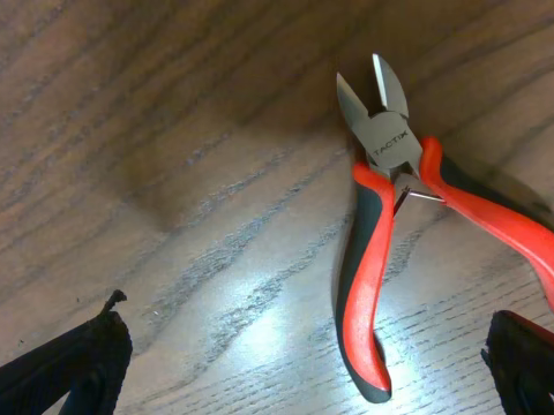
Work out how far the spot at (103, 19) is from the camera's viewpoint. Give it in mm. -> 104 mm or so.
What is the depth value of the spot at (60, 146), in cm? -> It's about 11.7 cm away.
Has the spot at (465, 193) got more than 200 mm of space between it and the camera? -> No
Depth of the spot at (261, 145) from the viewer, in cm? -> About 11.1 cm from the camera.
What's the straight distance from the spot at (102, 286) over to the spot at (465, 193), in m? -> Best guess: 0.119 m.
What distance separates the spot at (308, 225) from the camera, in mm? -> It's 118 mm away.
